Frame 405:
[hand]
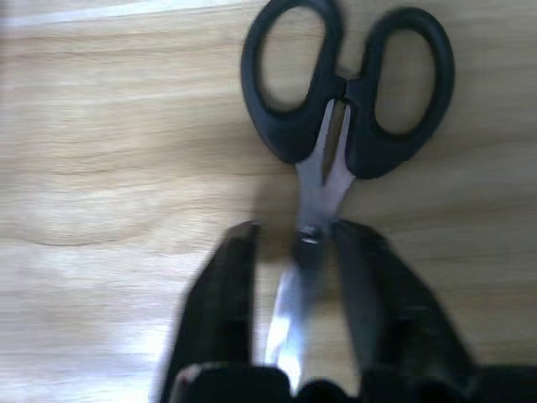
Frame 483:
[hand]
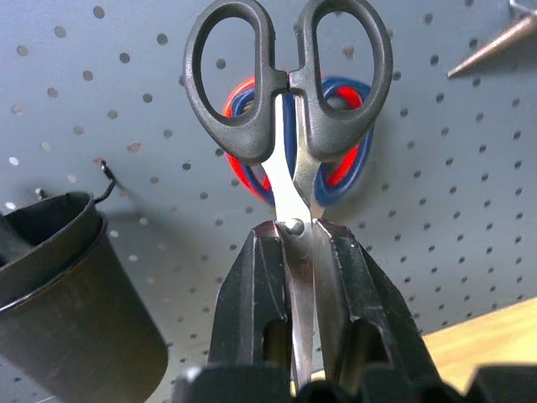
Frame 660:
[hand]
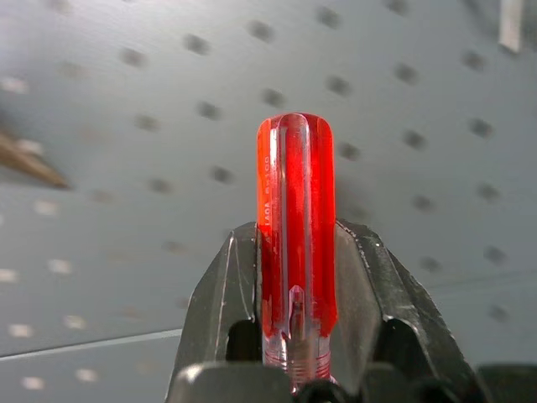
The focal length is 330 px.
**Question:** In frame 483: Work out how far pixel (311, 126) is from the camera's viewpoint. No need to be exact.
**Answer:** ~99 millimetres

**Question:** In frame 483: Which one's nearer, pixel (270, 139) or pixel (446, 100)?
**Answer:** pixel (270, 139)

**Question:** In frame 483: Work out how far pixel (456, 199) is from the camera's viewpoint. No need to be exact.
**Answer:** ~264 millimetres

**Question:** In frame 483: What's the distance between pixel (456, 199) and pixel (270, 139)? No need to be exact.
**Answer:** ~224 millimetres

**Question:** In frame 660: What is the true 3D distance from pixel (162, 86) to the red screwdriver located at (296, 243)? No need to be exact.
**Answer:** ~92 millimetres

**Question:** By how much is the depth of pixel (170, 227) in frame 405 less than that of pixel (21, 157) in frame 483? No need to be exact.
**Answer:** 97 millimetres

